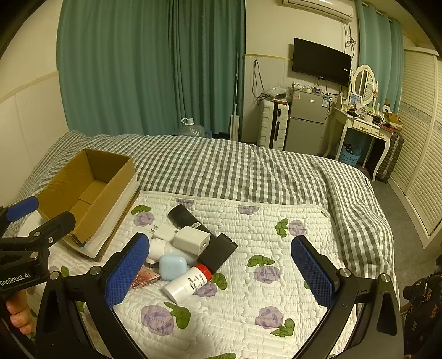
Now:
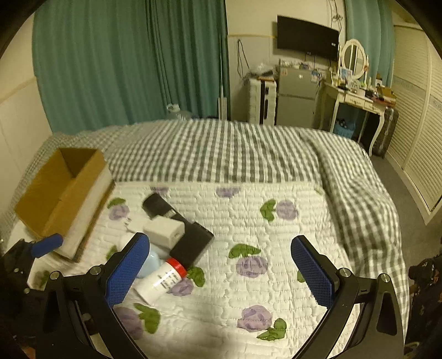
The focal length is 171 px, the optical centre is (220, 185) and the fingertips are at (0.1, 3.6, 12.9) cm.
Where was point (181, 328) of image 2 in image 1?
[209, 323]
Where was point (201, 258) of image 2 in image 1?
[223, 265]
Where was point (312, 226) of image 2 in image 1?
[318, 243]
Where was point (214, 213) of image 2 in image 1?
[235, 227]
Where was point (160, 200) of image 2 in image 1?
[186, 212]
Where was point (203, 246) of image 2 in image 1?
[228, 254]
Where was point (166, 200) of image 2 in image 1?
[192, 212]
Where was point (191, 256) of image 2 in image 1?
[217, 263]
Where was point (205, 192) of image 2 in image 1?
[227, 208]
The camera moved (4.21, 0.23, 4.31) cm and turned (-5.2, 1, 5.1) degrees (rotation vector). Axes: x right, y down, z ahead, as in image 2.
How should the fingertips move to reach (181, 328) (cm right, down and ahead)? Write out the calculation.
In image 1: (209, 323)
Lens distortion: too large to triangulate
Estimated depth ≈ 13.7 cm
Right of the camera ≈ -4.4 cm
Down from the camera ≈ 15.9 cm
From the fingertips = (right, down, depth) - fingertips = (-4.4, 15.9, 13.7) - (0.1, 3.6, 12.9) = (-4.5, 12.3, 0.8) cm
Between the fingers? no
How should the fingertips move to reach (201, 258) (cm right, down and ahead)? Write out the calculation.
In image 1: (223, 265)
Lens distortion: too large to triangulate
Estimated depth ≈ 25.2 cm
Right of the camera ≈ -3.1 cm
Down from the camera ≈ 11.5 cm
From the fingertips = (right, down, depth) - fingertips = (-3.1, 11.5, 25.2) - (0.1, 3.6, 12.9) = (-3.2, 7.9, 12.3) cm
Between the fingers? no
